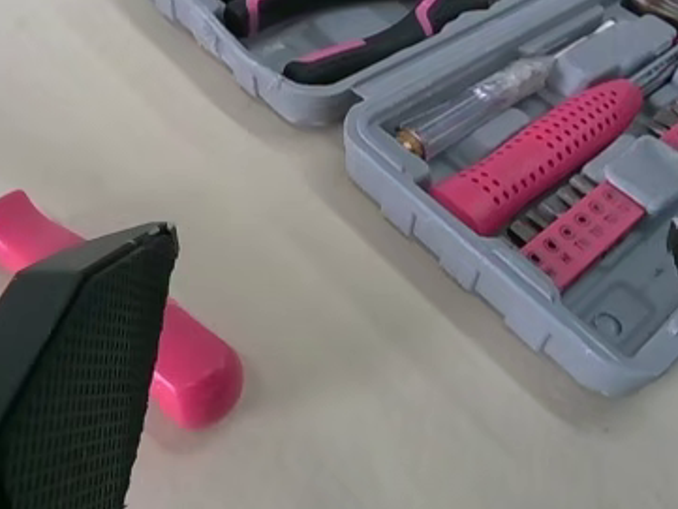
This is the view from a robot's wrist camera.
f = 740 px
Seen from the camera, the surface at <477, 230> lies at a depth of 8 inches.
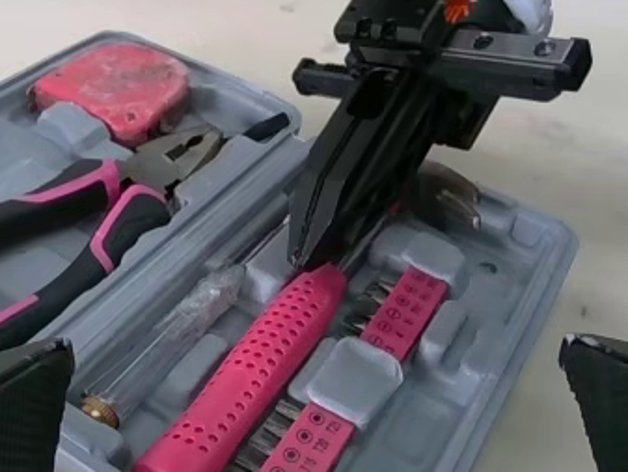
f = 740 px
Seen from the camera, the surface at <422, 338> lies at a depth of 10 inches.
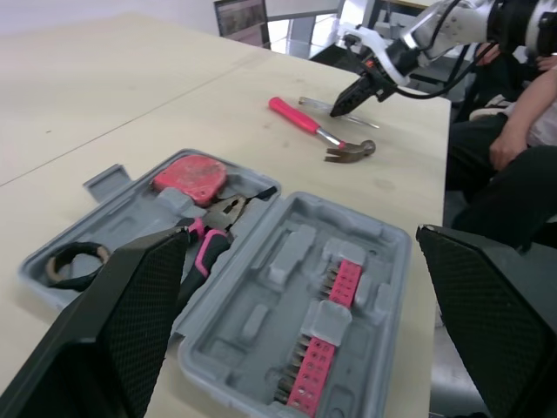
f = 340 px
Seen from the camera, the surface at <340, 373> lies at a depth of 8 inches.
